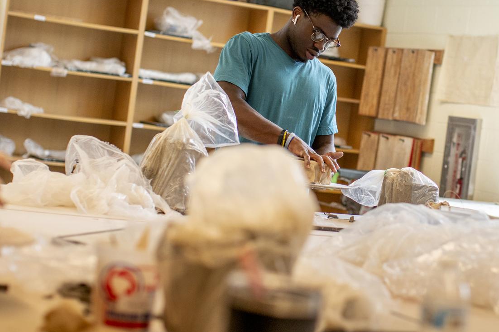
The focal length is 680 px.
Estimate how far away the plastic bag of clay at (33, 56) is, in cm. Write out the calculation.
Opposite edges: (2, 58), (56, 58)
Real size ≈ 35.1 cm
Apparent size = 56 - 2 = 54 px
Distance = focal length · real size / apparent size = 680 · 35.1 / 54 = 442.0 cm
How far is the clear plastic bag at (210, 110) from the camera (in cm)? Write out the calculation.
Opposite edges: (188, 88), (238, 144)
Real size ≈ 23.4 cm
Apparent size = √((238 - 188)² + (144 - 88)²) = 75 px
Distance = focal length · real size / apparent size = 680 · 23.4 / 75 = 212.2 cm
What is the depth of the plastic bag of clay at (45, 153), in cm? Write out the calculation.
Opposite edges: (23, 145), (64, 159)
Real size ≈ 29.1 cm
Apparent size = √((64 - 23)² + (159 - 145)²) = 43 px
Distance = focal length · real size / apparent size = 680 · 29.1 / 43 = 460.2 cm
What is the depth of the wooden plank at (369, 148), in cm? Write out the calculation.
Opposite edges: (370, 131), (365, 170)
Real size ≈ 29.7 cm
Apparent size = √((370 - 365)² + (170 - 131)²) = 39 px
Distance = focal length · real size / apparent size = 680 · 29.7 / 39 = 517.8 cm
